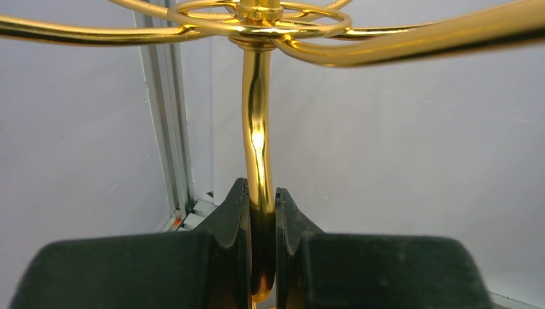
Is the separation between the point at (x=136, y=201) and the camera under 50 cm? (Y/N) Y
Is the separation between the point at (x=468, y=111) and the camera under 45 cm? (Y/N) Y
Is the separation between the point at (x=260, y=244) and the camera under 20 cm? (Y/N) Y
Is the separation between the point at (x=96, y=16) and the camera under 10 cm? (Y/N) N
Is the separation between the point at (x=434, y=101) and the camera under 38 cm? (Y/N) Y
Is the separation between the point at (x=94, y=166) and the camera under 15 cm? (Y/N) N
